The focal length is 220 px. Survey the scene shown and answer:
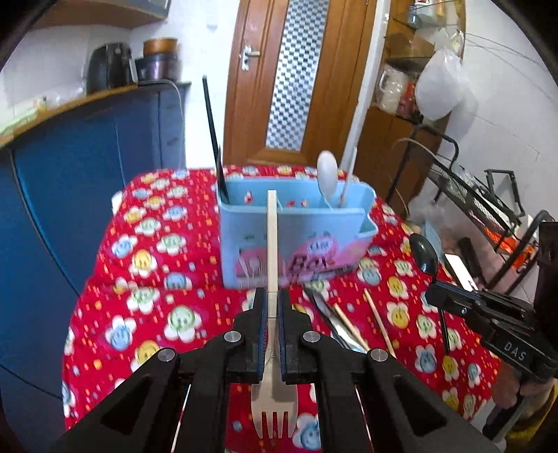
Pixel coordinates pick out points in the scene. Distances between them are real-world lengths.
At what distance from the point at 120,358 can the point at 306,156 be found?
1.535 metres

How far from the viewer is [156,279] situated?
0.786 feet

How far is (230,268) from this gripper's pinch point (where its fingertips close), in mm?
103

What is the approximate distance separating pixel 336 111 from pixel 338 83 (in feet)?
0.683

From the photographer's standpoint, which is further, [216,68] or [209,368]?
[216,68]

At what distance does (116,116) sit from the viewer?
545 millimetres

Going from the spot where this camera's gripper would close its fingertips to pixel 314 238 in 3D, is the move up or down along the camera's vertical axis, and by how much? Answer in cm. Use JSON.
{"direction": "up", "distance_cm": 3.5}

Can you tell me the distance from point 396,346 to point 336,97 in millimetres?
1459

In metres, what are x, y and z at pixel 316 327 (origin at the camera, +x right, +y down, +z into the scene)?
(0.045, 0.095, 0.215)

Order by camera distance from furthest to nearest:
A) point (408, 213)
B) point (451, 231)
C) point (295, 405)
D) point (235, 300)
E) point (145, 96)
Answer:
1. point (145, 96)
2. point (408, 213)
3. point (451, 231)
4. point (235, 300)
5. point (295, 405)

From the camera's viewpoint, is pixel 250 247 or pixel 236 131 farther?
pixel 236 131

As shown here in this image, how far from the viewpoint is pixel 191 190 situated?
38.4 centimetres

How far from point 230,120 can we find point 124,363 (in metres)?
1.447

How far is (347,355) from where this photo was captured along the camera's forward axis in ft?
0.226

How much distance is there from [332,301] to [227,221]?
15.5 centimetres

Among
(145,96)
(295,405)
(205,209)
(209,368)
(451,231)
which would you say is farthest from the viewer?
(145,96)

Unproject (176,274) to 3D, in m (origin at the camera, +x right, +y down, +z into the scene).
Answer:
(-0.125, 0.046, 0.254)

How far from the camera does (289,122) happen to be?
4.256 feet

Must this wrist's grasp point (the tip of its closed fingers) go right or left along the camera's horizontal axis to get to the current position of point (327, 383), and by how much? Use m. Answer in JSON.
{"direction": "right", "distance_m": 0.017}

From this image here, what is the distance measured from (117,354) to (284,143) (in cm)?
149.2

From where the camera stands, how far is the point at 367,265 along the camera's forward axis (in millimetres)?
322

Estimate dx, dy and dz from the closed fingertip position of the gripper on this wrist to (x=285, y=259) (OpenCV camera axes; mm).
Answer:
(11, -13, 93)

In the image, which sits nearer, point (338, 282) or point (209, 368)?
point (209, 368)

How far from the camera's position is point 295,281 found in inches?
10.04

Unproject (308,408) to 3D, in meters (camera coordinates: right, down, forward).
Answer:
(0.031, 0.152, 0.148)

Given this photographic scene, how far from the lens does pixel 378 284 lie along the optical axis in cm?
27.0

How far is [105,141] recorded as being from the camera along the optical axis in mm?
534
